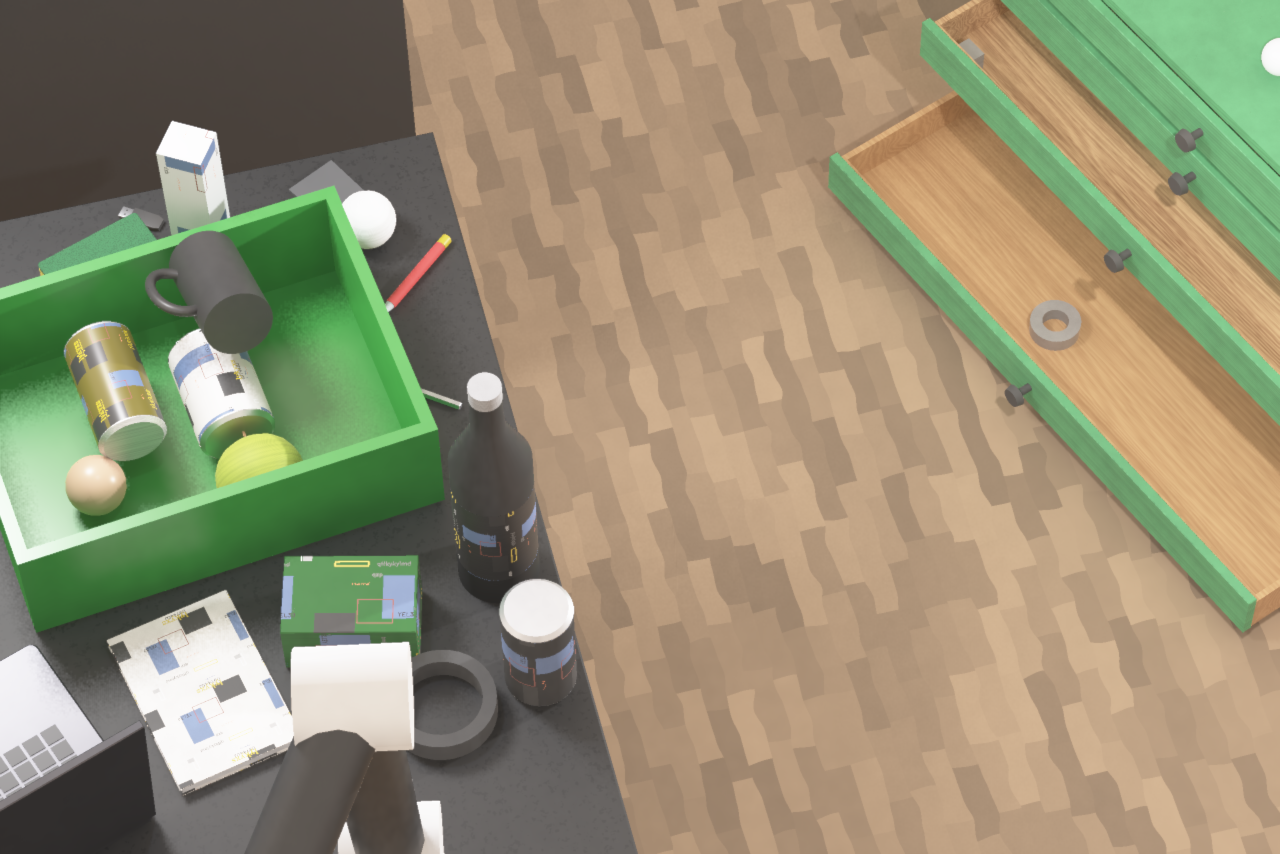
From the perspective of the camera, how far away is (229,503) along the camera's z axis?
11.911ft

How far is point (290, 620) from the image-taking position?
361.4cm

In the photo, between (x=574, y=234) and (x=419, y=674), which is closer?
(x=419, y=674)

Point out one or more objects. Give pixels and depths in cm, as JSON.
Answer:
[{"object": "ball", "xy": [370, 218], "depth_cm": 387.8}, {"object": "book", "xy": [203, 692], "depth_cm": 363.2}]

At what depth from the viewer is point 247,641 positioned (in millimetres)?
3661

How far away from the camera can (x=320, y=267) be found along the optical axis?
3890 millimetres

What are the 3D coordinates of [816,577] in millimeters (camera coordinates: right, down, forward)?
(205, 174, 4629)

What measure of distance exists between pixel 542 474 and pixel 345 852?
1.352m

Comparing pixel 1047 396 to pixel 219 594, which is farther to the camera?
pixel 1047 396

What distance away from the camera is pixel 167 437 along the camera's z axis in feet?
12.461

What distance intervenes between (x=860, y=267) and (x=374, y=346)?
1196 millimetres

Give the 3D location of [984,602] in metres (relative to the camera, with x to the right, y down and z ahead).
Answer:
(0.398, 0.203, 4.607)

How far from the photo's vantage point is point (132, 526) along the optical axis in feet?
11.827

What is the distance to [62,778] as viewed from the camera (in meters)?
3.376

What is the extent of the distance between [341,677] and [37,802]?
21.12 inches

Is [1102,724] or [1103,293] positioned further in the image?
[1103,293]

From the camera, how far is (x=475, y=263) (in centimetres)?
488.3

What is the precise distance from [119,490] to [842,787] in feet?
3.588
